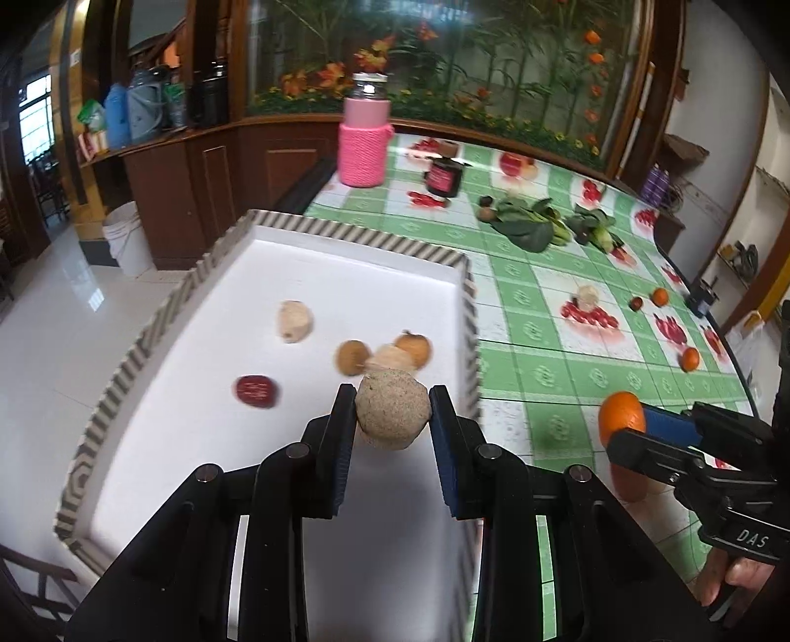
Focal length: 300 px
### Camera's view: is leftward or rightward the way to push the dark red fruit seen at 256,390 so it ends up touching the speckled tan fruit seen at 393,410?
rightward

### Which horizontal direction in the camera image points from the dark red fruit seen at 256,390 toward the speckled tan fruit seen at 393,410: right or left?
right

